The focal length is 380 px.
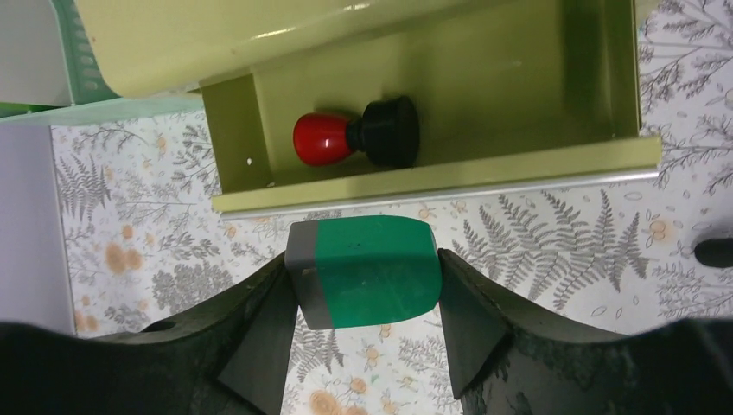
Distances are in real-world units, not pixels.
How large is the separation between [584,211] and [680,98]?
3.72 inches

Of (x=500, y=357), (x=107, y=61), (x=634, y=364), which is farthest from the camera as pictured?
(x=107, y=61)

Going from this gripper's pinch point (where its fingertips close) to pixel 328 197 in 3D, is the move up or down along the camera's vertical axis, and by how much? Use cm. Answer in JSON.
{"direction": "up", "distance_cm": 2.6}

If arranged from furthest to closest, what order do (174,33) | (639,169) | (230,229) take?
(230,229) → (174,33) → (639,169)

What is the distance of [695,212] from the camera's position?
0.254 meters

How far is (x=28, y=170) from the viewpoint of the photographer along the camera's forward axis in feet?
1.930

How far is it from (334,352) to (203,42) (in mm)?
323

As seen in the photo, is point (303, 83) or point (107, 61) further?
point (303, 83)

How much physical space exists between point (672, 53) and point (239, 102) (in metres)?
0.295

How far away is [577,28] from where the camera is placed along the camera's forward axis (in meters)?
0.197

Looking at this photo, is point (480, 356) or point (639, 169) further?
point (639, 169)

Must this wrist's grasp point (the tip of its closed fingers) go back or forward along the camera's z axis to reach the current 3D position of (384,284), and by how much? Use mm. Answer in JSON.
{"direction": "back", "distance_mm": 19}

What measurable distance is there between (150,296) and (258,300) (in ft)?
1.662

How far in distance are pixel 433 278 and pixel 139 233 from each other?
1.623 feet

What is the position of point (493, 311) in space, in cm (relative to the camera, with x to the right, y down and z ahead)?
(2.7, 2.2, 8.3)

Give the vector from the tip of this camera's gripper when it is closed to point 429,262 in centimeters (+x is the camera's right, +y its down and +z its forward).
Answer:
(2.1, -0.1, -2.4)

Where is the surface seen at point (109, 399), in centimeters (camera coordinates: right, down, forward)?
(-3.2, 2.3, 4.6)

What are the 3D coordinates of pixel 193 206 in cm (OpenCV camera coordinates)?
(-21.3, -0.7, 44.7)

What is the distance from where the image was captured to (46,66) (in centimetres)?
38.2

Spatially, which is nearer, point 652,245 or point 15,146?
point 652,245

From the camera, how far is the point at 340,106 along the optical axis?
25.9 centimetres

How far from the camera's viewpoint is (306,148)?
24.5 cm

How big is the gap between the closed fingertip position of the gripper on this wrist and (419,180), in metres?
0.057

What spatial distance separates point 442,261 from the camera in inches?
5.24

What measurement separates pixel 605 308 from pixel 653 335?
0.974 ft

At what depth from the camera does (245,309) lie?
0.285 feet

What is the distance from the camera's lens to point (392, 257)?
0.408 ft
